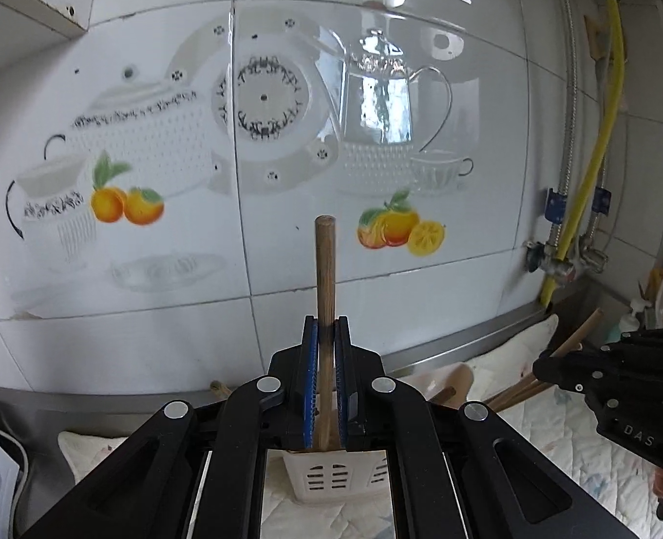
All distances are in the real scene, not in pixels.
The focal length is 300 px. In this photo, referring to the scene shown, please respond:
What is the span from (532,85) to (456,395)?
375 millimetres

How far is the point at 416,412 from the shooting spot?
69 millimetres

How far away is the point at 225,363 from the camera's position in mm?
280

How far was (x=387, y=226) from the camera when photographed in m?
0.27

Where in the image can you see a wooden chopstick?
(326,266)

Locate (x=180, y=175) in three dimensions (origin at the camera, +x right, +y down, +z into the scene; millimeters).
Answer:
(-112, -68, 196)

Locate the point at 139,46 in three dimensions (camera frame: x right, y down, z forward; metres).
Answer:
(-0.142, -0.161, 0.139)

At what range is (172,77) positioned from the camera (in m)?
0.16

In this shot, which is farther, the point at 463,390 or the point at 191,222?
the point at 463,390

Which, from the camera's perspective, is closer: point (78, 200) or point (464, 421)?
point (464, 421)

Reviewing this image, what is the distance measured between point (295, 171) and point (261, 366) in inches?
7.68

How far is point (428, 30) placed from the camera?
199mm

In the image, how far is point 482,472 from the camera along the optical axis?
49 mm

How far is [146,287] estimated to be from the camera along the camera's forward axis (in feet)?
0.73

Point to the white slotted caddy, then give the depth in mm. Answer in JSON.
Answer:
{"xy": [331, 476], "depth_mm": 226}

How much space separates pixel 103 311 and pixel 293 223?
0.644ft

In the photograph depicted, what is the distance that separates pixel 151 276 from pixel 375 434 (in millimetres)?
224

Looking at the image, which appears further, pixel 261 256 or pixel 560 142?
pixel 560 142

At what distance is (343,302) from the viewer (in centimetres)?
29.1
